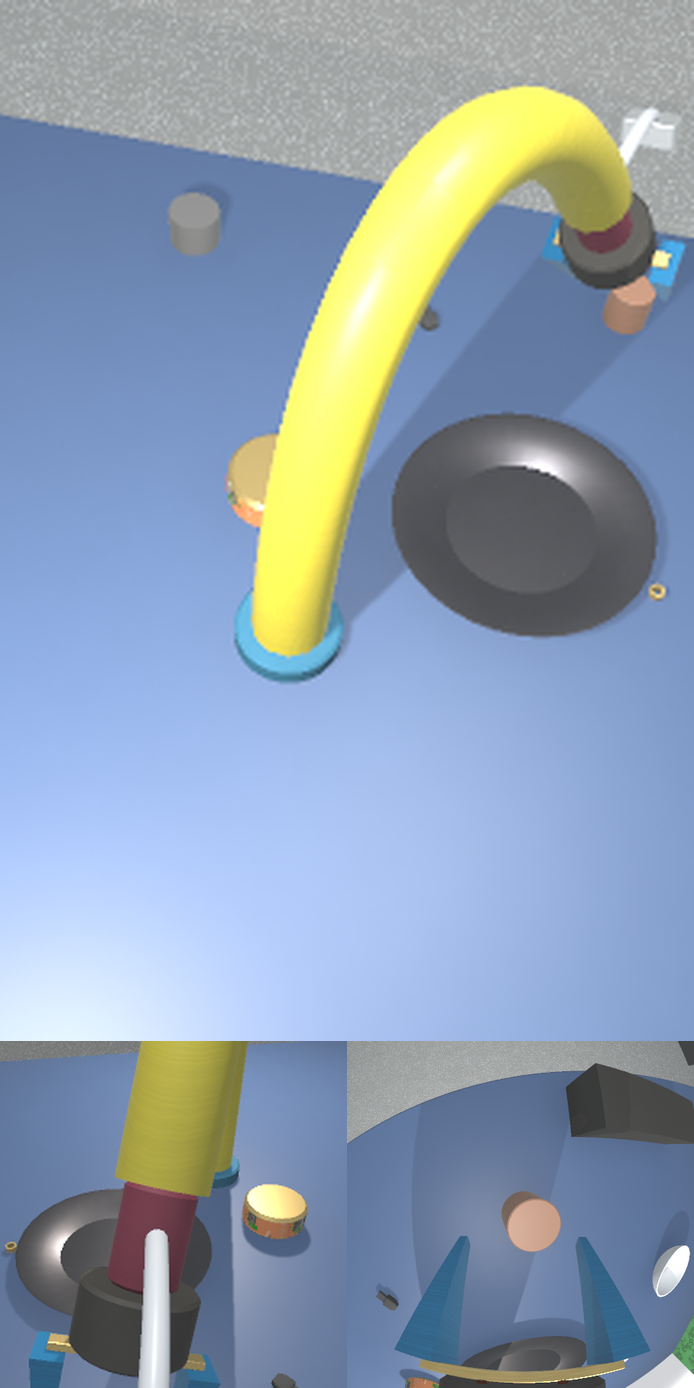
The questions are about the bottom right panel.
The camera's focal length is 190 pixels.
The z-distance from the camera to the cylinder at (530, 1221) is 6 inches.
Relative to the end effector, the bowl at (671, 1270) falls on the right.
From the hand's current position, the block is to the right.
